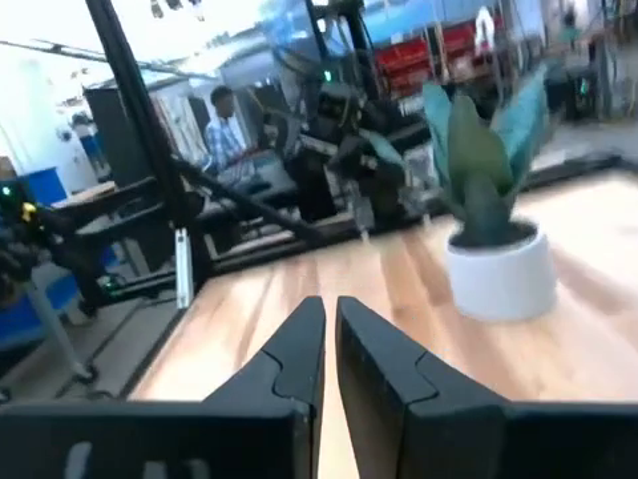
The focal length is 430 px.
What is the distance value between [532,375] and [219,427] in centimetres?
35.6

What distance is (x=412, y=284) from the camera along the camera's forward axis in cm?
53.5

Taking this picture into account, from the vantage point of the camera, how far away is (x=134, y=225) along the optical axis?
0.77 meters

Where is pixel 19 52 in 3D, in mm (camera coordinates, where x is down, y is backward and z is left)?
(-1188, -2574, 1904)

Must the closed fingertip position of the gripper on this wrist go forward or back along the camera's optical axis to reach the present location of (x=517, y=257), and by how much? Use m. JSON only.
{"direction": "forward", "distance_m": 0.303}

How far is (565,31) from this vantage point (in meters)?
3.20

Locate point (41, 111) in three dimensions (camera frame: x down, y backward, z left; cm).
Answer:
(-84.3, -267.6, 182.0)

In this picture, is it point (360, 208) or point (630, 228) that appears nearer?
point (630, 228)

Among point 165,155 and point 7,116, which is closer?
point 165,155

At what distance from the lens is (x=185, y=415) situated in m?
0.03

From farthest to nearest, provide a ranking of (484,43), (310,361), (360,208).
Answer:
(484,43) → (360,208) → (310,361)

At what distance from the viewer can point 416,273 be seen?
1.843 feet

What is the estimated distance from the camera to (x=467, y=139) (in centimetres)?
42.2

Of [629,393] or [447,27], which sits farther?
[447,27]

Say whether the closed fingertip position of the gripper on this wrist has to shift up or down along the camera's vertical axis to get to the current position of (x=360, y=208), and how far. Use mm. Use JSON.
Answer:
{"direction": "up", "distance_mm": 71}

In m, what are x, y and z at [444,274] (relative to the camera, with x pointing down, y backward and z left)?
(0.043, -0.535, -0.152)

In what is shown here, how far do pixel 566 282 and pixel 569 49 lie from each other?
3502 millimetres

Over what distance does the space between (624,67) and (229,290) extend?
3.65m

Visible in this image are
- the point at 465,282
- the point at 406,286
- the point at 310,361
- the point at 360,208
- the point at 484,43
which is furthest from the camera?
the point at 484,43

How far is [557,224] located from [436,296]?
0.22 meters

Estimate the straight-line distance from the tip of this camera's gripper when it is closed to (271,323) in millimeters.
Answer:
439

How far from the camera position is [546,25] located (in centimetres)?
318.7

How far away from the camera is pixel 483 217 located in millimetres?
432

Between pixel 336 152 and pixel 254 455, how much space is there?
23.43 inches

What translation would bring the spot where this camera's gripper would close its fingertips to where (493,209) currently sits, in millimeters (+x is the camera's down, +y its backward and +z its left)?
(-48, -319, -166)

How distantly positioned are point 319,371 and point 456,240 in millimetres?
407

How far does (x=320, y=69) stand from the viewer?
0.66 metres
